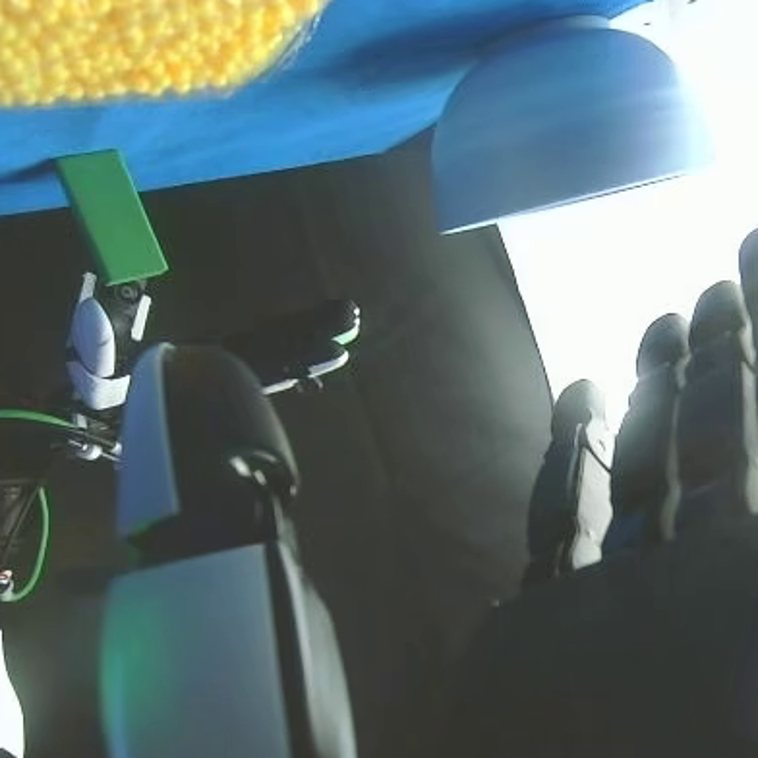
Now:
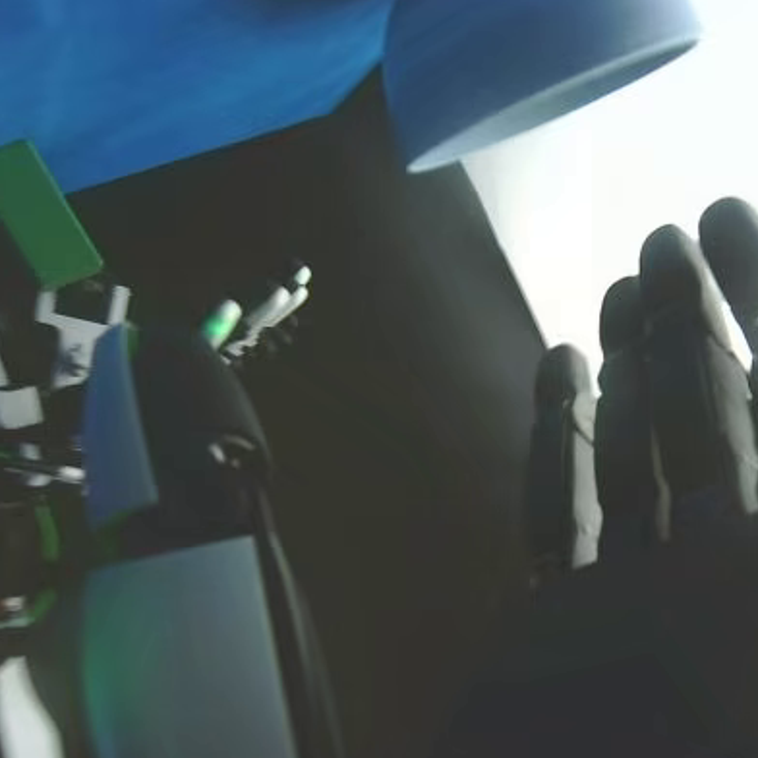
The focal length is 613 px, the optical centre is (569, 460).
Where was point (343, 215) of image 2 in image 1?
[381, 246]
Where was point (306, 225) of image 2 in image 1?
[346, 250]
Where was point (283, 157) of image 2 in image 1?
[334, 186]
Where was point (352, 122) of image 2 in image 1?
[403, 164]
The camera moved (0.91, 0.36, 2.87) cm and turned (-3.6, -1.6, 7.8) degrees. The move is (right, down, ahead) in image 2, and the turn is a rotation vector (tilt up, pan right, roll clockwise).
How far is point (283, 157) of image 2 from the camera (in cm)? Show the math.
In image 1: (334, 186)
Lens distortion: too large to triangulate
Estimated depth ~ 46.5 cm
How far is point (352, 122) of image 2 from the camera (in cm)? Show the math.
In image 1: (403, 164)
Lens distortion: too large to triangulate
Estimated depth ~ 48.6 cm
